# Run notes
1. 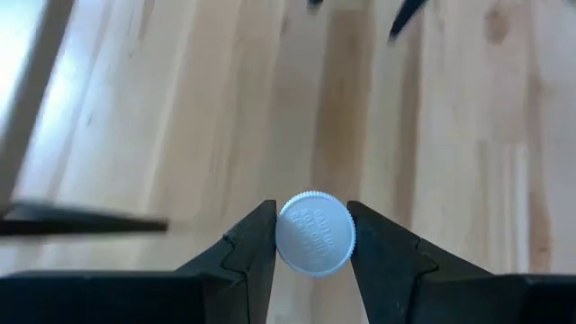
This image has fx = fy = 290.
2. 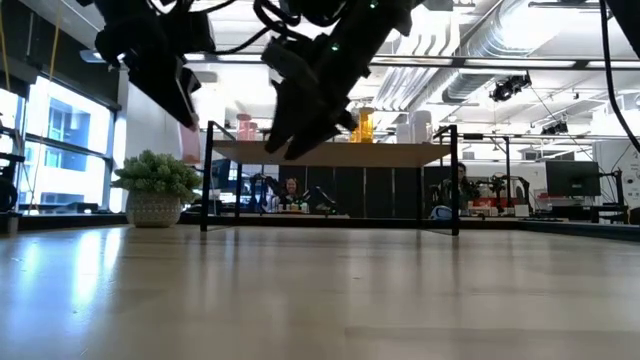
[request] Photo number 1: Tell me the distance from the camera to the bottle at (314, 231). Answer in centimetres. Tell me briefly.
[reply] About 9.2 cm.
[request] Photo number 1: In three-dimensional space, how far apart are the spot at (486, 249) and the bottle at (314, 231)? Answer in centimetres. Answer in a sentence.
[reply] They're about 20.2 cm apart.
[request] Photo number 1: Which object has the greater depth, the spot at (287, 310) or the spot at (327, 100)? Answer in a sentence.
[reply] The spot at (327, 100), it's more distant.
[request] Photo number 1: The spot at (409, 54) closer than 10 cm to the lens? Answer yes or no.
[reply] no
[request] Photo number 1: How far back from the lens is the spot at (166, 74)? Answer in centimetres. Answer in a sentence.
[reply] Its depth is about 27.9 cm.
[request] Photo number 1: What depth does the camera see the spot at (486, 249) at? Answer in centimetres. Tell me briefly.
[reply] Looks like 22.5 cm.
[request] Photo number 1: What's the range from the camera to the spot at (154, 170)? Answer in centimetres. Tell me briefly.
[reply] 25.7 cm.
